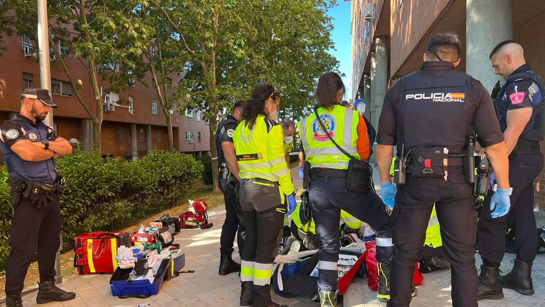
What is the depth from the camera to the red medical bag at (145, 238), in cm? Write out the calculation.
Edge pixels: (131, 242), (156, 238)
Real size parallel to the image plane: about 38.1 cm
Size in pixels = sqrt((156 - 131)^2 + (242 - 238)^2) = 25 px
Focal length: about 360 px
Depth = focal length * real size / size in pixels = 360 * 38.1 / 25 = 548.6 cm
